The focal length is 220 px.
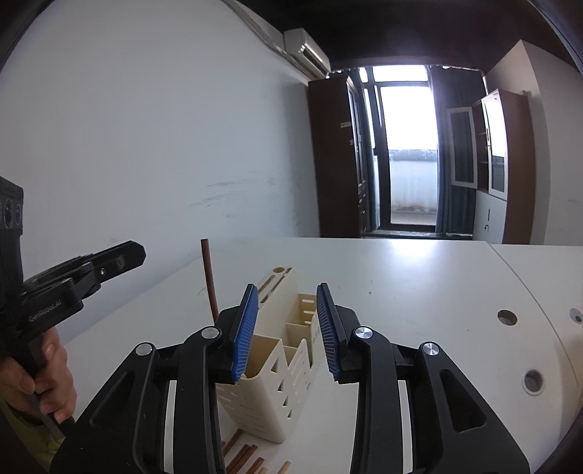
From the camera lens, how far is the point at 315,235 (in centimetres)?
219.0

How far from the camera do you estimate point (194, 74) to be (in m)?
0.765

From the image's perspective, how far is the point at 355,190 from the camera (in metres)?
2.016

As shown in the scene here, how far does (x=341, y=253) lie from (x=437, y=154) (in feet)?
8.012

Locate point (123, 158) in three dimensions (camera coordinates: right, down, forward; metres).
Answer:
(-0.572, -0.274, 0.569)

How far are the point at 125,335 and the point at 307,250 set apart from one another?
650 mm

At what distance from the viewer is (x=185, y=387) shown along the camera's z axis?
5.2 centimetres

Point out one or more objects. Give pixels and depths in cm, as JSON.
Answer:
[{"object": "holder", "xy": [277, 394], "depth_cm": 18.3}]

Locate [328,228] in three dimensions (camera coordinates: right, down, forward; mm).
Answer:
(378, -114, 2267)

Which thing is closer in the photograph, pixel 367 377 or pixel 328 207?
pixel 367 377

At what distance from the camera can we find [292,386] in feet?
0.705

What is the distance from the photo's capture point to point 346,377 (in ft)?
0.234

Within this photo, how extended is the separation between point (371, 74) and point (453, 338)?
127.56 inches

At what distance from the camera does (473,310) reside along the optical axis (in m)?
0.349

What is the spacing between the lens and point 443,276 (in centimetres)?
49.7

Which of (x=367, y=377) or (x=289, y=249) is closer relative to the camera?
(x=367, y=377)

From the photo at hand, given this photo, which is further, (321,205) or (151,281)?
(321,205)

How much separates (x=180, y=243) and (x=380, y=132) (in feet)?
9.108
